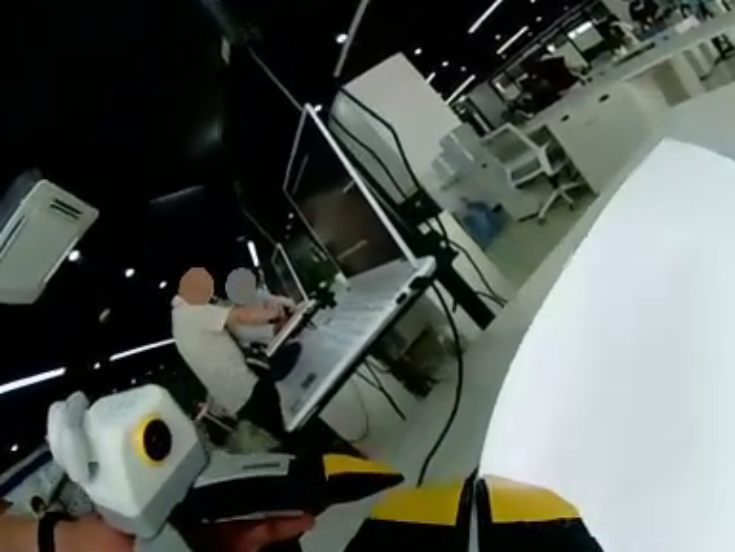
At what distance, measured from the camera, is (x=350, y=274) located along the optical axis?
0.725 metres

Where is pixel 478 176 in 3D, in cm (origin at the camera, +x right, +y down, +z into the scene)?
(100.2, -94.2, 359.4)

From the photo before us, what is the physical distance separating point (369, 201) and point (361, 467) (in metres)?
0.310

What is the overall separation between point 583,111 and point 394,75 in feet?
9.494

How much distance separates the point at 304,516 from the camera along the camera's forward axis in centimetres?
22.7

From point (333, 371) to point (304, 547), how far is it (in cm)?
22.7

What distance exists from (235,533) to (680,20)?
5896 millimetres

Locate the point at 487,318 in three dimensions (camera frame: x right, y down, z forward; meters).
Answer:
(0.197, 0.069, 0.642)

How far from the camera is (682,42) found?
1546mm

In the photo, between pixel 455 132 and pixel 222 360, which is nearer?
pixel 222 360

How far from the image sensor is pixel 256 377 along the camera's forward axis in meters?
2.162

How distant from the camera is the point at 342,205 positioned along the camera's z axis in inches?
21.27

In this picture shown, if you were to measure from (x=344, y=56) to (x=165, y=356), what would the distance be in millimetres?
4195

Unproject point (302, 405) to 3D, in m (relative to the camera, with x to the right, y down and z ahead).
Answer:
(-0.076, 0.140, 0.426)

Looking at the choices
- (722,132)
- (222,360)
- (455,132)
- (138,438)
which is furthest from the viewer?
(455,132)

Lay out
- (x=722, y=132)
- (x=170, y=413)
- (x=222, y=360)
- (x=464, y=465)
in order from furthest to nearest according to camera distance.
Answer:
1. (x=222, y=360)
2. (x=722, y=132)
3. (x=464, y=465)
4. (x=170, y=413)

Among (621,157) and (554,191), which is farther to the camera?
(554,191)

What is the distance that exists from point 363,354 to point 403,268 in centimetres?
11.6

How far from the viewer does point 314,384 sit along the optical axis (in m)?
0.453

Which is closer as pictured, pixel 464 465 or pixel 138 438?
pixel 138 438

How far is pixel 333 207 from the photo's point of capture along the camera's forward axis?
582mm

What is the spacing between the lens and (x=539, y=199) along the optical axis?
3.111 metres

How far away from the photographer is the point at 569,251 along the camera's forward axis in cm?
52.7
